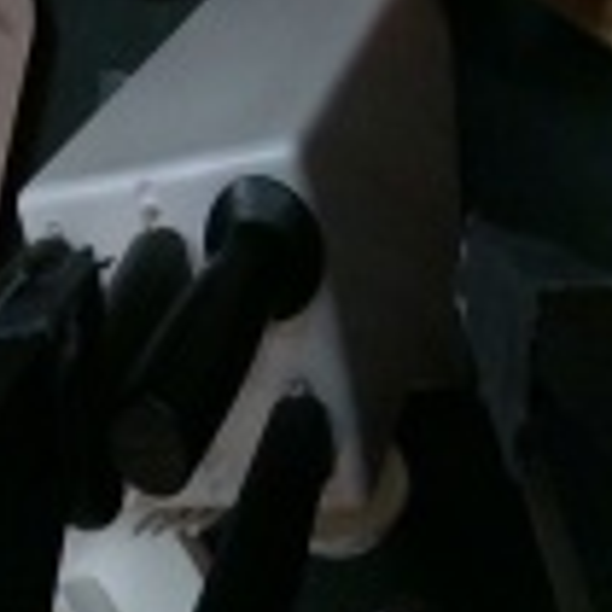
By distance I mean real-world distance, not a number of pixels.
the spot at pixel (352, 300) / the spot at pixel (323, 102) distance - 3.1 cm
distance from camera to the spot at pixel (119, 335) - 16.3 cm
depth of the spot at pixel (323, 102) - 18.5 cm
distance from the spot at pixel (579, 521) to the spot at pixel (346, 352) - 7.3 cm
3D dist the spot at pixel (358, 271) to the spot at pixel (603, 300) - 8.5 cm
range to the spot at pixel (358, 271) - 19.7 cm
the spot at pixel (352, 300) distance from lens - 19.2 cm
